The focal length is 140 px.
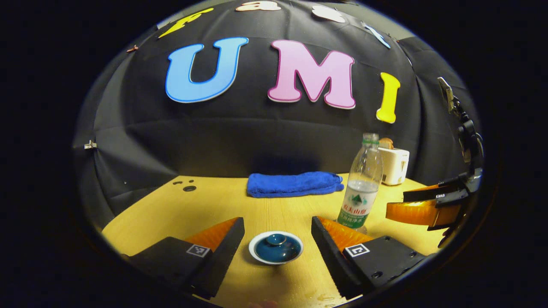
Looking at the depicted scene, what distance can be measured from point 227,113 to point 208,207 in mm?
340

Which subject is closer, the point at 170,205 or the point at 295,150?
the point at 170,205

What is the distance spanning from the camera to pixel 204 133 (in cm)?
43.8

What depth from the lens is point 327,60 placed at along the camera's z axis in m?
0.358

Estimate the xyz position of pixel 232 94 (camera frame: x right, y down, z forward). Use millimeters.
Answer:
(-137, -227, 391)

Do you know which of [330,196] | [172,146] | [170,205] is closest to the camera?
[170,205]

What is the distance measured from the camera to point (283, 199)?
38.4 centimetres

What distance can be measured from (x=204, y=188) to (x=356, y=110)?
2.216ft

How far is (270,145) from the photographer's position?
1.587ft

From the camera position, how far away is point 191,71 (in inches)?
12.50

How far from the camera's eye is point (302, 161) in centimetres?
51.8

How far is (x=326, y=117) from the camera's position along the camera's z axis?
0.448 m

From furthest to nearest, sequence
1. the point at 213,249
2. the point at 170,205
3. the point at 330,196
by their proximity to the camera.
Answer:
the point at 330,196
the point at 170,205
the point at 213,249

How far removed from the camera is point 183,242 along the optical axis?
6.6 cm

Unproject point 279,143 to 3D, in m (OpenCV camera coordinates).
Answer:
(0.020, -0.047, 0.483)

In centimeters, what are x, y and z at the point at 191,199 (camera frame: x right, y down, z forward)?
(-25.9, 15.7, 34.9)

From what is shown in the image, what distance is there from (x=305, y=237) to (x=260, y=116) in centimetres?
40.9

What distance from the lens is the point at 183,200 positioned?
33.0cm

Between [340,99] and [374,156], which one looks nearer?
[374,156]

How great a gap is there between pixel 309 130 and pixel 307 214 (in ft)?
1.050

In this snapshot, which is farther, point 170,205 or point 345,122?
point 345,122

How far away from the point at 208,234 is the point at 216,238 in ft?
0.036

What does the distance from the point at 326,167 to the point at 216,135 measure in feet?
1.492
